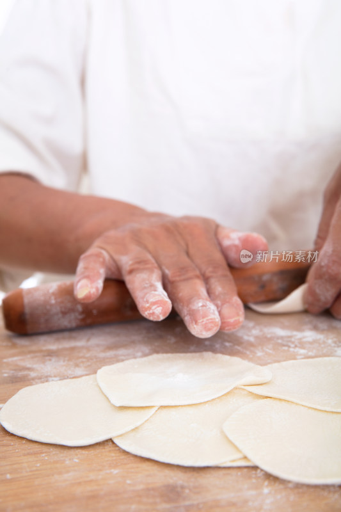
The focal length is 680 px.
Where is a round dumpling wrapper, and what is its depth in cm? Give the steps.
Location: (176, 379)
Endpoints: (98, 384), (269, 371)
Apparent span = √((269 − 98)² + (384 − 371)²) = 171 px
Physical span ≈ 8.8 cm
Distance from the camera = focal length × physical span ÷ apparent span = 680 × 8.8 ÷ 171 = 35.0 cm
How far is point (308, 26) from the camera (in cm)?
50.5
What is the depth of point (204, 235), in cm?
42.2
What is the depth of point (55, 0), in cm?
52.1
